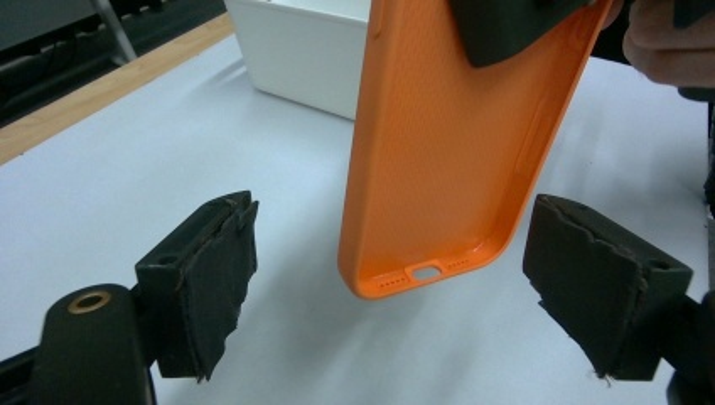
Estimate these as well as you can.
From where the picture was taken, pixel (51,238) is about 0.256 m away.
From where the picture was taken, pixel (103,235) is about 0.256 m away.
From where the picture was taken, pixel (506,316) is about 0.212 m away.
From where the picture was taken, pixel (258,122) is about 0.337 m away.
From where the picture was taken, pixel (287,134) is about 0.324 m away.
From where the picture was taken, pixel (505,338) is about 0.204 m away.
